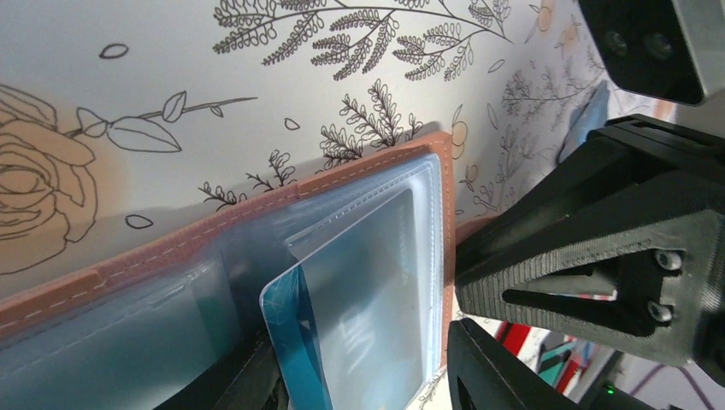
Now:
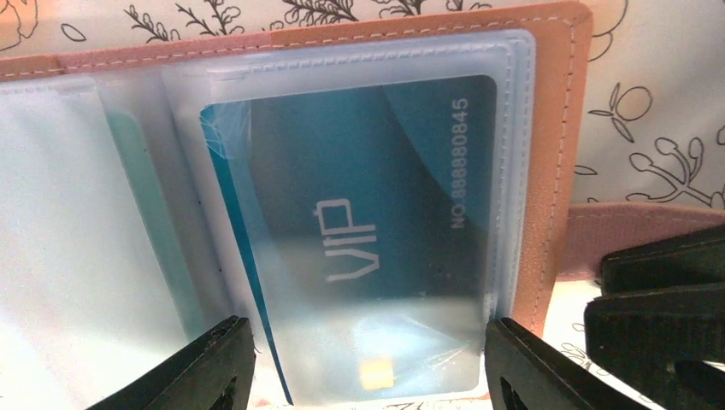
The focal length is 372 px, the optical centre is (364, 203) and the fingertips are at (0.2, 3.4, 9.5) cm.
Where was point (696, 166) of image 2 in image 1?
[491, 195]
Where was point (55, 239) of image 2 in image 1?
out of view
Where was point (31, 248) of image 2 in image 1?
out of view
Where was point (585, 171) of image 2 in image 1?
[459, 212]
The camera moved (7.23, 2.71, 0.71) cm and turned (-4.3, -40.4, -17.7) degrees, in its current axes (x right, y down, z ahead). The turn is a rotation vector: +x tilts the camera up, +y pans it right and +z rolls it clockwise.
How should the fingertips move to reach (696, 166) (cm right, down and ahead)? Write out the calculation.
In image 1: (491, 195)
Lens distortion: small
With the camera's turn undone = (491, 195) rotated by (4.3, 40.4, 17.7) degrees = (979, 285)
Parallax in x = 979 - 696 = 283 px
Pixels from centre = 979 - 364 = 615 px
Depth = (focal length * move right - pixels from centre * move ahead) / parallax = (372 * 7.23 - 615 * 0.71) / 283 = (2689.56 - 436.65) / 283 = 2252.91 / 283 = 8.0 cm
Right of the camera = (x - centre x) * depth / focal length = (696 - 364) * 8.0 / 372 = 7.1 cm
Down from the camera = (y - centre y) * depth / focal length = (166 - 203) * 8.0 / 372 = -0.8 cm
From the fingertips = (right, down, depth) - fingertips = (7.1, -0.8, 8.0) - (0.2, 3.4, 9.5) = (6.9, -4.2, -1.5) cm
Between the fingers? no
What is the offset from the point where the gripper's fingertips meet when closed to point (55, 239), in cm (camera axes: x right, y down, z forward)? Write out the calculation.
In image 1: out of view, so can't triangulate
Depth by eye ≈ 9.2 cm
Right of the camera = (x - centre x) * depth / focal length = (55 - 364) * 9.2 / 372 = -7.6 cm
Down from the camera = (y - centre y) * depth / focal length = (239 - 203) * 9.2 / 372 = 0.9 cm
From the fingertips = (right, down, depth) - fingertips = (-7.6, 0.9, 9.2) - (0.2, 3.4, 9.5) = (-7.8, -2.5, -0.3) cm
Between the fingers? no
